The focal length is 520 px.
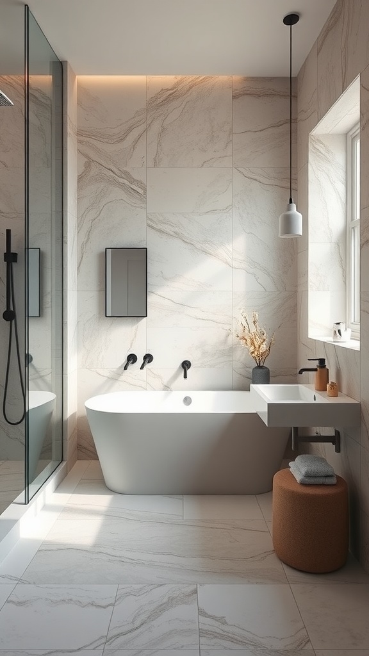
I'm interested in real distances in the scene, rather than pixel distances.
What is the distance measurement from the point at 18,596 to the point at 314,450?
7.14ft

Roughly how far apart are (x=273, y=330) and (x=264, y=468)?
3.96 ft

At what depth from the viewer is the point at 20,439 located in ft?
9.43

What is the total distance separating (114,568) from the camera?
2590 mm

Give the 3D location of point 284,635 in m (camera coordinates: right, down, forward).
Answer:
(0.40, 1.22, 2.07)

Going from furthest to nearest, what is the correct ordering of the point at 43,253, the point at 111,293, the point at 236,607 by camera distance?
the point at 111,293 → the point at 43,253 → the point at 236,607

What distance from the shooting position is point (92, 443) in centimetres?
427

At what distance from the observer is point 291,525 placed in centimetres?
256

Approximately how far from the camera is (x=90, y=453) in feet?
14.0

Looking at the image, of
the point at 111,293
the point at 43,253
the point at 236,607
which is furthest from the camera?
the point at 111,293

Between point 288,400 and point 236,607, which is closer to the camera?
point 236,607

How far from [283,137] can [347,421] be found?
2543mm

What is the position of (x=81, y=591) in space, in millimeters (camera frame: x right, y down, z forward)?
(-472, 1203, 2375)

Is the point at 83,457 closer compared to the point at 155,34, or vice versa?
the point at 155,34

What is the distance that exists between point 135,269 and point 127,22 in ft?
5.65

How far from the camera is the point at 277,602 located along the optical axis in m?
2.29

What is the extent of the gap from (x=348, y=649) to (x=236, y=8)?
343 centimetres

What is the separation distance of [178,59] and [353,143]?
1429 mm

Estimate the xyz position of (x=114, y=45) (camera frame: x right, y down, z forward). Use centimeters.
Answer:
(-49, -199, 366)

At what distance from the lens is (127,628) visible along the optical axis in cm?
211

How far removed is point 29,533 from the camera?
299cm

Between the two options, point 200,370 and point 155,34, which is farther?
point 200,370

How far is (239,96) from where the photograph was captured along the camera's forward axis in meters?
4.21
